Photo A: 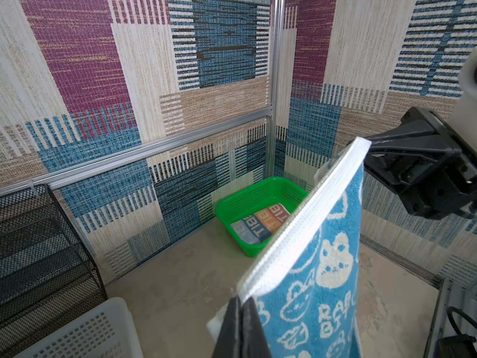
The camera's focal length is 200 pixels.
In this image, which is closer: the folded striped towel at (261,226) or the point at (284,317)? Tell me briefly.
The point at (284,317), I think.
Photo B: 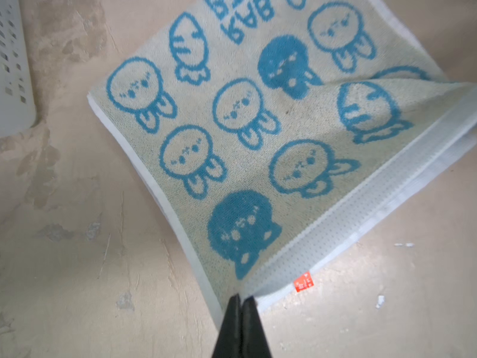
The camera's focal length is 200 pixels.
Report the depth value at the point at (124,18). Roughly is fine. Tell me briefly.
Its depth is about 0.21 meters.
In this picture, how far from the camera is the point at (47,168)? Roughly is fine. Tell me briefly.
Estimated at 0.20 meters.
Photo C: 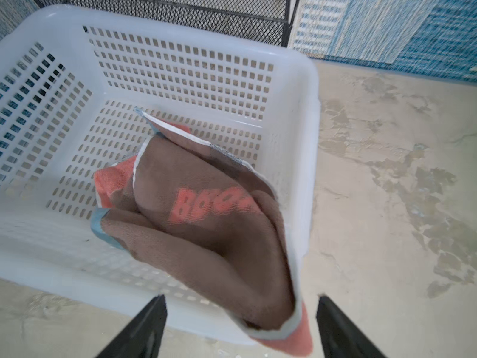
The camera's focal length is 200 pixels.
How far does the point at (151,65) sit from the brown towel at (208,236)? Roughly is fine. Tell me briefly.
roughly 0.23 meters
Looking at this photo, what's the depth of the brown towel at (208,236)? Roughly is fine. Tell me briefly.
Roughly 0.19 meters from the viewpoint.
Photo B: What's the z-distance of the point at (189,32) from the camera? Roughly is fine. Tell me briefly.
The camera is 0.18 meters from the point at (189,32).
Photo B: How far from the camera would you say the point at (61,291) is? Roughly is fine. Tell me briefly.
Somewhere near 0.20 meters.
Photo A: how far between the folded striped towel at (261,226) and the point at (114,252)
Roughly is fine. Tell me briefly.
Straight line: 0.51 meters.
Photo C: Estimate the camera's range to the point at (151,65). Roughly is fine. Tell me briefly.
Maybe 0.27 meters.
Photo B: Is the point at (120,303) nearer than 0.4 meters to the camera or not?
yes
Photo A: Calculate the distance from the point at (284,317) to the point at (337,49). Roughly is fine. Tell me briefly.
About 0.73 meters.
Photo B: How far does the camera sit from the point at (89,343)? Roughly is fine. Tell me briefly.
Maybe 0.19 meters.
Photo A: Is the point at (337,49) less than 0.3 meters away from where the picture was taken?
no
